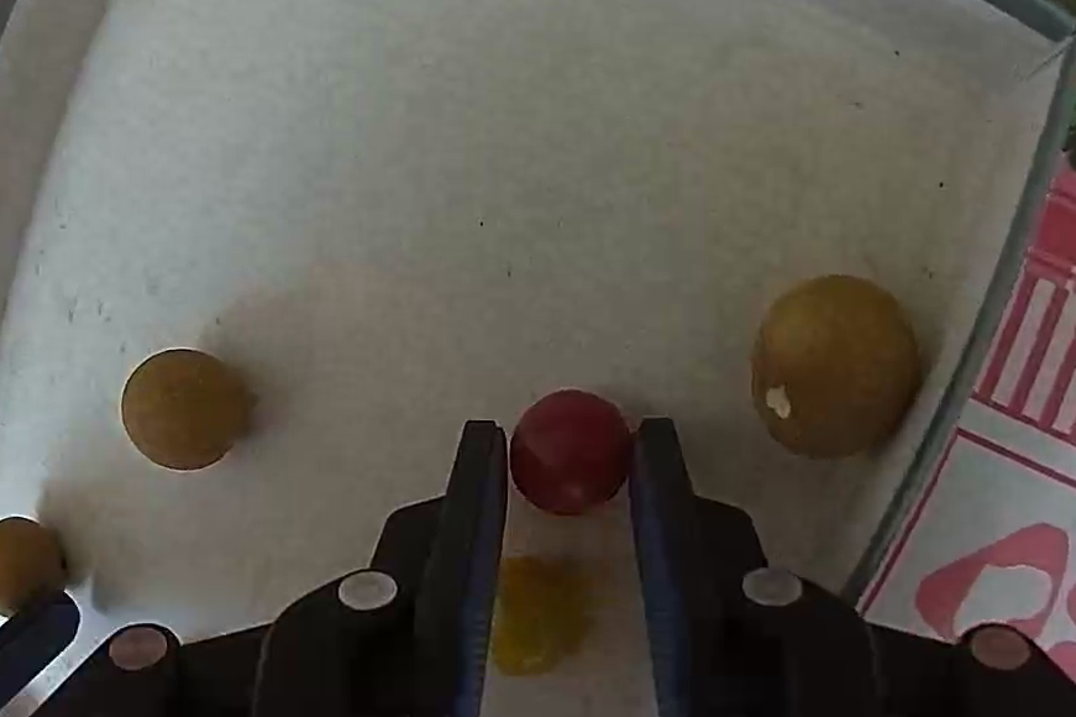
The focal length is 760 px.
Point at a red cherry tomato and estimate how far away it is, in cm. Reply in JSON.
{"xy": [571, 445], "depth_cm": 11.8}
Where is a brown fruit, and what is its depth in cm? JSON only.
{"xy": [839, 372], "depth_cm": 9.9}
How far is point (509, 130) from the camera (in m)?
0.14
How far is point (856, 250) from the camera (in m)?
0.12
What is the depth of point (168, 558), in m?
0.15
